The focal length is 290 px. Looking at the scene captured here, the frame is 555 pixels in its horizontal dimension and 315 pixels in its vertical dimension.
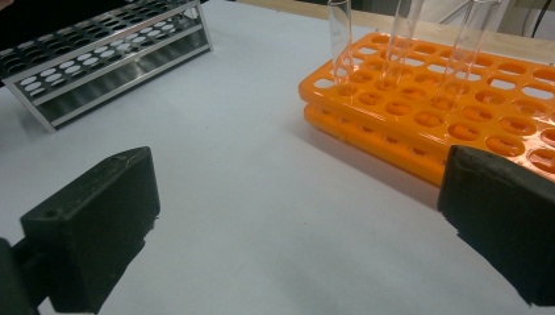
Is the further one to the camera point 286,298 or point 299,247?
point 299,247

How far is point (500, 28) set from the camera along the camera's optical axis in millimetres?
1279

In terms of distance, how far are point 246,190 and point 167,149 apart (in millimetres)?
106

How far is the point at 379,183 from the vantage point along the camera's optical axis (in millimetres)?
224

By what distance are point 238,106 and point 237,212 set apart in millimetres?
145

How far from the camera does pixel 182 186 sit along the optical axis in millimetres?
251

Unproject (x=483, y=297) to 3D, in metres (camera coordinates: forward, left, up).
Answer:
(0.159, -0.115, -0.078)

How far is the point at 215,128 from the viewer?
0.995 ft

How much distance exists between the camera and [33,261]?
0.053 meters

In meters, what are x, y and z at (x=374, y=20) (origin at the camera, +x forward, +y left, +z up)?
(0.482, -0.164, 0.232)

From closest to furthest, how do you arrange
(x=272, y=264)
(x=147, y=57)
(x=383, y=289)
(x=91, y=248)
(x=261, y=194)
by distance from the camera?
(x=91, y=248) < (x=383, y=289) < (x=272, y=264) < (x=261, y=194) < (x=147, y=57)

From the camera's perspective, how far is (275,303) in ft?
0.565

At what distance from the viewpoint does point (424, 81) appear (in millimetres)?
231

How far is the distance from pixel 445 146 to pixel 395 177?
0.170ft

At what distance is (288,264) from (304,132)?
13.2cm

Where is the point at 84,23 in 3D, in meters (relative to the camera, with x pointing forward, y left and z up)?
(0.384, 0.261, 0.182)

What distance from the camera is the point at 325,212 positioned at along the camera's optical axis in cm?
21.3

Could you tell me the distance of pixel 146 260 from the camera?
0.672 feet

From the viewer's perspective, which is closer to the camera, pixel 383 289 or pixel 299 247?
pixel 383 289

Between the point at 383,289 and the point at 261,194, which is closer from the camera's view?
the point at 383,289

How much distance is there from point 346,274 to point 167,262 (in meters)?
0.123

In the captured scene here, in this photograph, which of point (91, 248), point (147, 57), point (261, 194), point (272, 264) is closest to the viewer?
point (91, 248)

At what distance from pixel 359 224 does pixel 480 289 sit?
2.98 inches
